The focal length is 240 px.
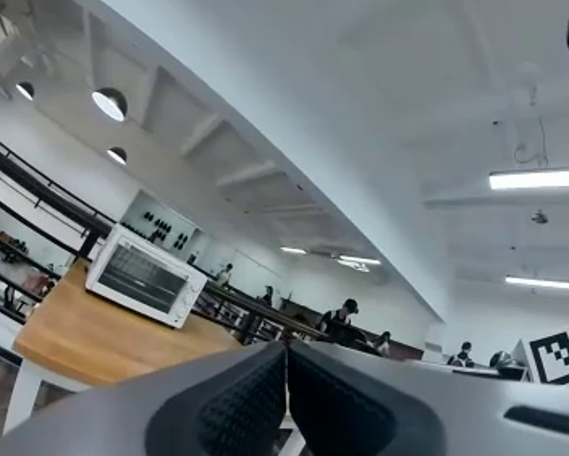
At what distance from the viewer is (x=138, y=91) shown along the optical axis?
169.31 inches

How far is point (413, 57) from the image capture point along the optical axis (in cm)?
206.4

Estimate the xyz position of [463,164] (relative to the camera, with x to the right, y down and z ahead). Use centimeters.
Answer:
(242.9, -86.5, 284.3)

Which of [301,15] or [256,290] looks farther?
[256,290]

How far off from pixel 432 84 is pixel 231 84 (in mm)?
2142

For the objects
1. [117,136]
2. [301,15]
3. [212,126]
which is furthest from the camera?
[117,136]

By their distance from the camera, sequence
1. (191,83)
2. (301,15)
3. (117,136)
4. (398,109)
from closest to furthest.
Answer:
(191,83), (301,15), (398,109), (117,136)

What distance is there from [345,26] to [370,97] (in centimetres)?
90.1

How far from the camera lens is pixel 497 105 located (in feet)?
6.448

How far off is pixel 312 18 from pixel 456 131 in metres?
2.125

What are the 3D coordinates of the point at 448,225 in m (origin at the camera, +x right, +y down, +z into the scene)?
(2.909, -0.038, 3.874)

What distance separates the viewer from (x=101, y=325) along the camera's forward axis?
1.945 ft

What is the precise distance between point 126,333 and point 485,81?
3349mm

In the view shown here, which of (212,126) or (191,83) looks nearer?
(191,83)

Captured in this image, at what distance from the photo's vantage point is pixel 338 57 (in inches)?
93.58

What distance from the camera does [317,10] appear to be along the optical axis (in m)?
2.042

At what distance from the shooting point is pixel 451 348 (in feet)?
14.293

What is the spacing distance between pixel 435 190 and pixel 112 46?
6123 mm

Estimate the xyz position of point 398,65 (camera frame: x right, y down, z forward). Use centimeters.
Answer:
(122.5, -174.5, 220.0)

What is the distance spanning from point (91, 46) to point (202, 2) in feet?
11.784

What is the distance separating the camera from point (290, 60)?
200.3 centimetres

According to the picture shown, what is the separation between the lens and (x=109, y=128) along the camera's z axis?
532.3 centimetres

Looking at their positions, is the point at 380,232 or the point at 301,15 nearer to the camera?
the point at 301,15
